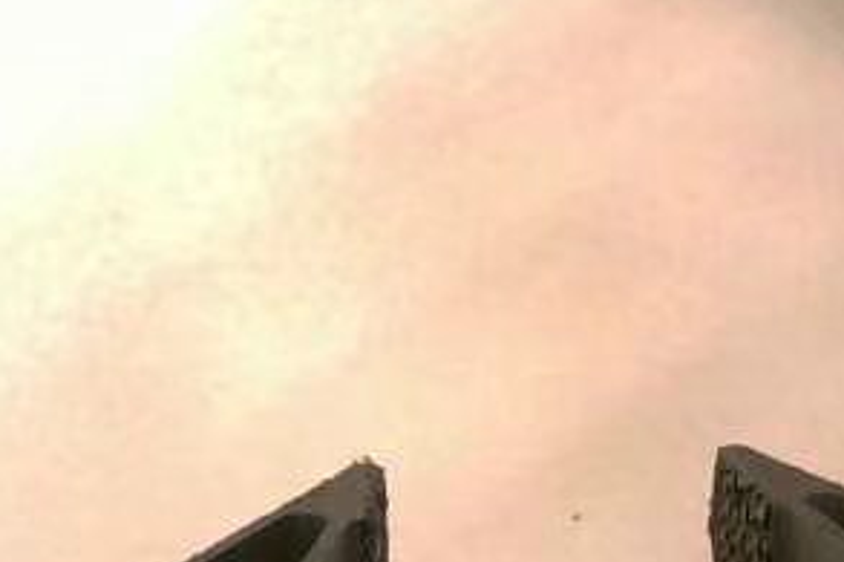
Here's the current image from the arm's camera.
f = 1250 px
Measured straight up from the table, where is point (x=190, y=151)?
It's 0.000 meters up.

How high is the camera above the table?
It's 0.324 meters up.

